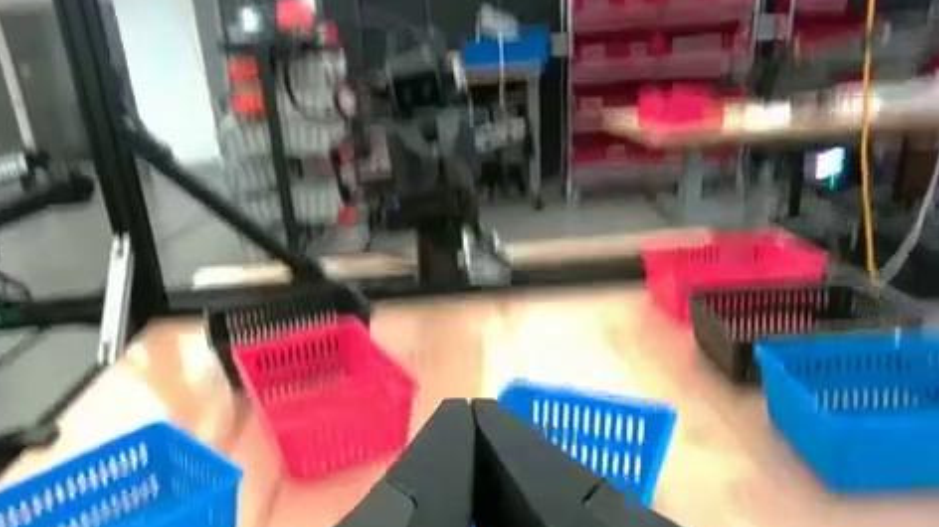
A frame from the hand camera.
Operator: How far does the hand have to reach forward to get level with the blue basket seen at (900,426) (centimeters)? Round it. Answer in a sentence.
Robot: The forward offset of the blue basket seen at (900,426) from the gripper's fingertips along the gripper's axis is 22 centimeters.
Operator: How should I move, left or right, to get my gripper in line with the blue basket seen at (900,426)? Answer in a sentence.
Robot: The side of the gripper that the blue basket seen at (900,426) is on is the right.
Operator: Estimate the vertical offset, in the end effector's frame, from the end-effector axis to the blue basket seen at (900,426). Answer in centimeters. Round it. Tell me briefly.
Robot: It's 13 centimeters down in the gripper's frame.
